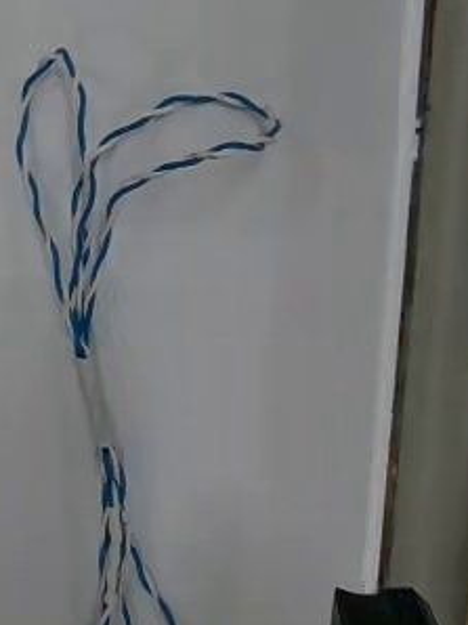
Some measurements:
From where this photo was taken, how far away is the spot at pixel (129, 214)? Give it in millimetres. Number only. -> 170
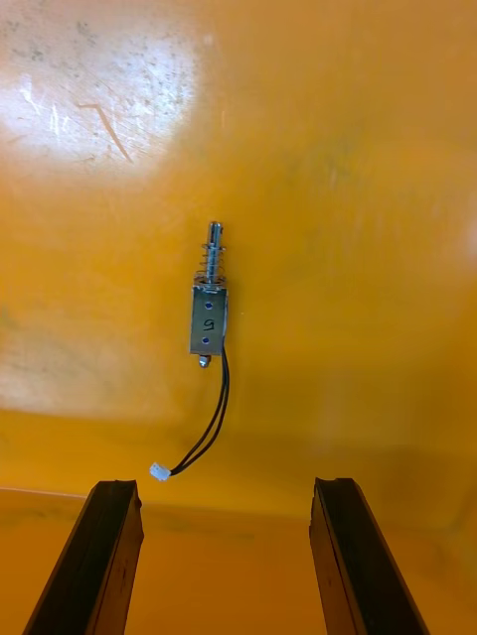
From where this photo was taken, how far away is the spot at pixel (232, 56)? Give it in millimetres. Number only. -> 137
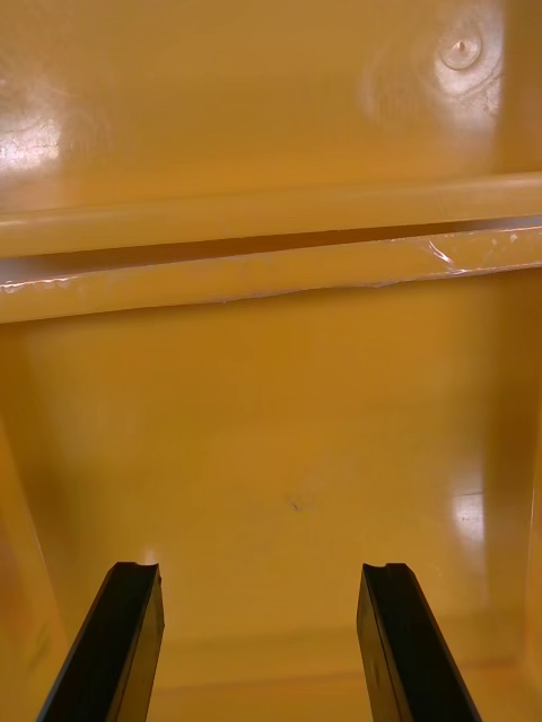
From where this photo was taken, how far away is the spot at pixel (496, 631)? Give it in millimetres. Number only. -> 292
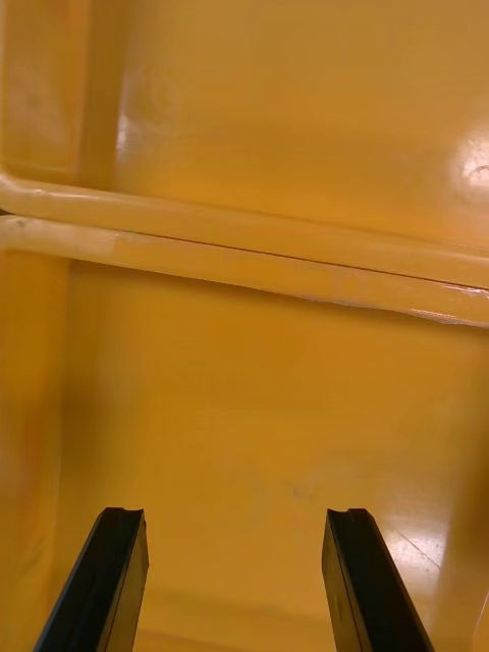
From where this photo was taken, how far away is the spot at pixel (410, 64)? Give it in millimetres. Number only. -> 209
